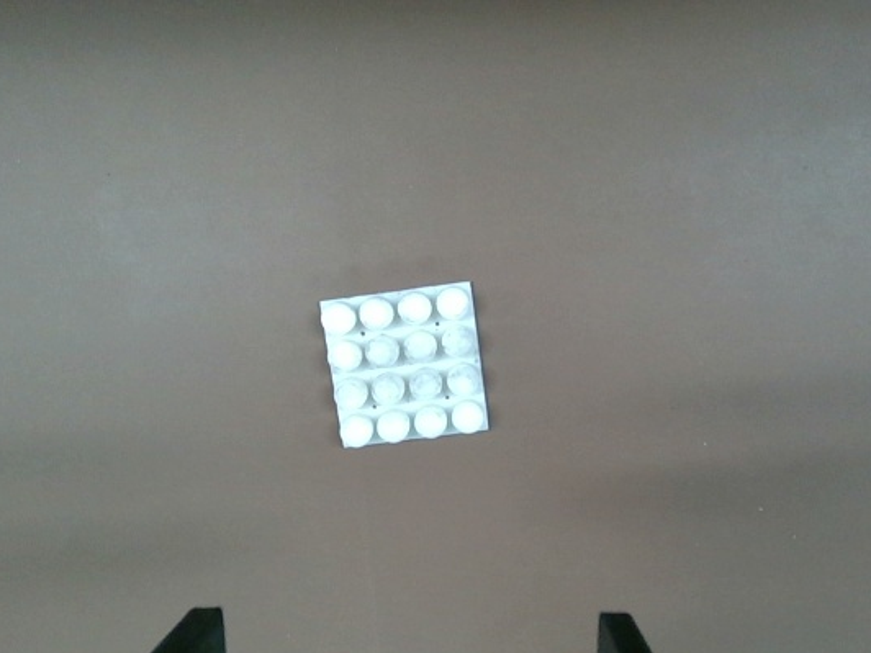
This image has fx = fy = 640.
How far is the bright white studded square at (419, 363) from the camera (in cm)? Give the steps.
Actual size: about 12.4 cm
Edges: (333, 375), (479, 356)
Size in the image = sqrt((479 - 333)^2 + (375 - 356)^2) = 147 px
Distance from the camera = focal length * actual size / size in the image = 640 * 12.4 / 147 = 54.0 cm
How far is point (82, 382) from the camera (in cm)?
55.1
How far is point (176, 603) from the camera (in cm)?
58.2
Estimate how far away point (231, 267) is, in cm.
53.3
